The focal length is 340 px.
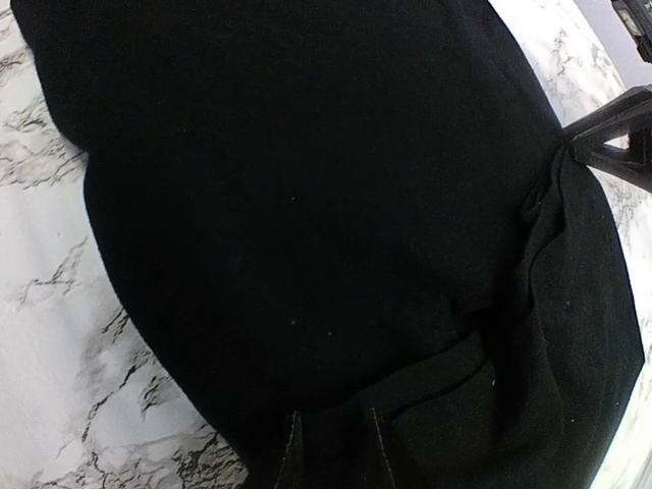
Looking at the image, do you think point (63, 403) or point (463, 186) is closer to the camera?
point (63, 403)

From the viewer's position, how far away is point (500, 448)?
119 mm

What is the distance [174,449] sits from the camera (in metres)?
0.096

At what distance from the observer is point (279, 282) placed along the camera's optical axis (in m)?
0.109

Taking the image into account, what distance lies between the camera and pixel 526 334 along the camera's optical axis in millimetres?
123

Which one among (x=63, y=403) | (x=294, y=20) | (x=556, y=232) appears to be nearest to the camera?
(x=63, y=403)

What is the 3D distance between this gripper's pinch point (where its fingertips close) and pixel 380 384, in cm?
2.6

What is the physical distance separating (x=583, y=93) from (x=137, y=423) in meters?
0.423

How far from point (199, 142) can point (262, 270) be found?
0.161 feet

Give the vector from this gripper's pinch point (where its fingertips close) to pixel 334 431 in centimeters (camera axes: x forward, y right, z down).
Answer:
(1.2, 0.0, 0.8)

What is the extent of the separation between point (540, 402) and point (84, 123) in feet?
0.690

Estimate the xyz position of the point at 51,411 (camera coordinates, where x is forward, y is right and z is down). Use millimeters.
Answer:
(81, -96, 54)

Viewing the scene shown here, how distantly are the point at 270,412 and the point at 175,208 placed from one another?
0.073 m

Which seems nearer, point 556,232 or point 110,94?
point 110,94

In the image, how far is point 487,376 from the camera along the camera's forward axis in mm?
125

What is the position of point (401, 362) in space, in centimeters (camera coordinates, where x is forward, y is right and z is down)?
(11.9, 2.5, 4.0)

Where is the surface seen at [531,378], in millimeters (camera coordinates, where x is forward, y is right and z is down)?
(118, 82, 52)

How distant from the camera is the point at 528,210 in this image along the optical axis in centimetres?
16.0

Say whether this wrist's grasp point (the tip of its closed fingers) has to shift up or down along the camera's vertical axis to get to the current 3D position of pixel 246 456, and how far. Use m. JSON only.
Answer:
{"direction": "down", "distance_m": 0.019}

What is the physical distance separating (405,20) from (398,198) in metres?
0.107

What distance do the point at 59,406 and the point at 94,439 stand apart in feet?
0.053

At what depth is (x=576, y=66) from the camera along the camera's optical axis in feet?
0.882

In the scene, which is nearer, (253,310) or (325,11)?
(253,310)

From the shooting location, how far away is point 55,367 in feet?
0.278

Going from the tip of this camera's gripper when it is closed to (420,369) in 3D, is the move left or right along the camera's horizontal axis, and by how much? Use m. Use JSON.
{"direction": "right", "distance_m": 0.031}

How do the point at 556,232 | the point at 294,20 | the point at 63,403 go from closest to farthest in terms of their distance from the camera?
the point at 63,403 < the point at 294,20 < the point at 556,232

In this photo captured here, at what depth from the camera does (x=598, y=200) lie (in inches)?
7.69
